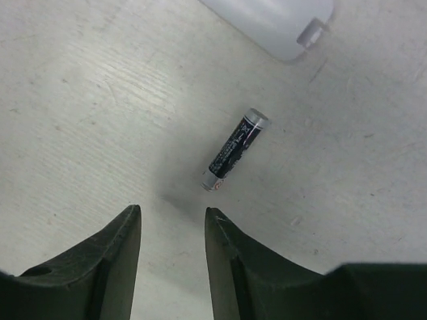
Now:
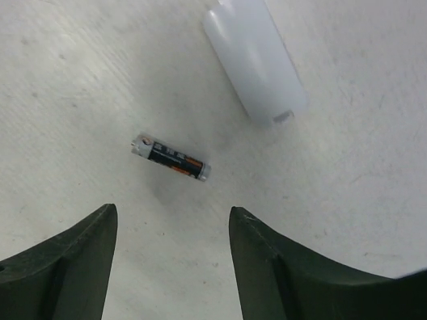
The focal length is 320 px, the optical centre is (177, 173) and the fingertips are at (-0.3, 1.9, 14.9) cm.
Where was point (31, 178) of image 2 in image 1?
[87, 210]
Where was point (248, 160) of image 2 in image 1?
[295, 106]
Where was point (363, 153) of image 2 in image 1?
out of view
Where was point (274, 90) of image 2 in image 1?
[285, 5]
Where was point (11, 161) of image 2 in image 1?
[64, 199]
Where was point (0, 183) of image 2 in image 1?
[64, 224]
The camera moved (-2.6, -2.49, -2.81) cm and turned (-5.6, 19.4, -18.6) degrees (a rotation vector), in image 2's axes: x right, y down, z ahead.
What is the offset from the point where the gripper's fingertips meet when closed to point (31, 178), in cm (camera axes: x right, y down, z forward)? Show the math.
Same point in image 1: (87, 210)
Lens distortion: small
Without the rotation = (87, 210) rotated by (5.6, -19.4, 18.6) degrees = (-49, 127)
Parallax in x = -49 - 31 = -80 px
Pixels from centre = -49 - 177 = -226 px
Depth = (focal length × move right - pixels from centre × move ahead) / parallax = (320 × (-2.6) - (-226) × (-2.81)) / (-80) = (-832 - 635.06) / (-80) = -1467.06 / (-80) = 18.3 cm
Right of the camera = (x - centre x) × depth / focal length = (31 - 177) × 18.3 / 320 = -8.3 cm
Down from the camera = (y - centre y) × depth / focal length = (178 - 173) × 18.3 / 320 = 0.3 cm
Offset = (right, down, depth) - fingertips = (-8.3, 0.3, 18.3) - (-0.3, 1.9, 14.9) = (-8.0, -1.6, 3.4) cm
If I closed now, would that point be between the fingertips? no
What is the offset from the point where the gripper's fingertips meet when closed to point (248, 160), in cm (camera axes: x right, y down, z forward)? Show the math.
Same point in image 1: (295, 106)
Lens distortion: small
Without the rotation = (295, 106) rotated by (5.6, -19.4, 18.6) degrees = (204, 101)
Parallax in y = 101 - 160 = -59 px
Pixels from centre = 101 - 173 = -72 px
Depth = (focal length × move down - pixels from centre × move ahead) / parallax = (320 × (-2.49) - (-72) × (-2.81)) / (-59) = (-796.8 - 202.32) / (-59) = -999.12 / (-59) = 16.9 cm
Right of the camera = (x - centre x) × depth / focal length = (248 - 177) × 16.9 / 320 = 3.7 cm
Down from the camera = (y - centre y) × depth / focal length = (160 - 173) × 16.9 / 320 = -0.7 cm
Offset = (right, down, depth) - fingertips = (3.7, -0.7, 16.9) - (-0.3, 1.9, 14.9) = (4.0, -2.6, 2.0) cm
If I closed now, would that point be between the fingertips? no
